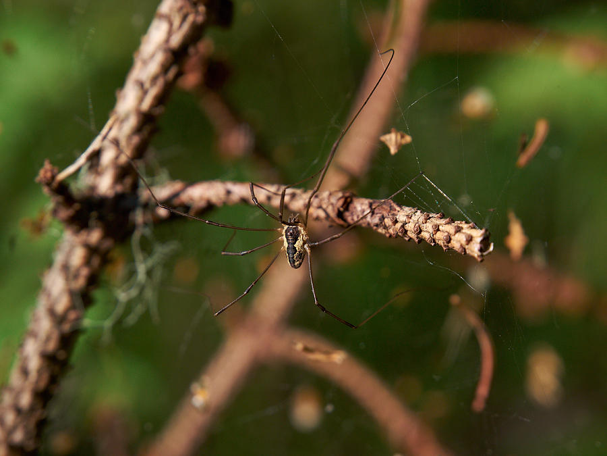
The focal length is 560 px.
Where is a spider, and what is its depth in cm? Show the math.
Pixel: (295, 221)
Endpoints: (214, 314), (392, 57)
Apparent size = sqrt((392 - 214)**2 + (314 - 57)**2) = 313 px
True size ~ 4.5 cm
Distance = focal length * true size / apparent size = 560 * 4.5 / 313 = 8.1 cm
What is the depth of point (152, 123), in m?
0.07
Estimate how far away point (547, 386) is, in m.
0.11
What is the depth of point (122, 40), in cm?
10.1
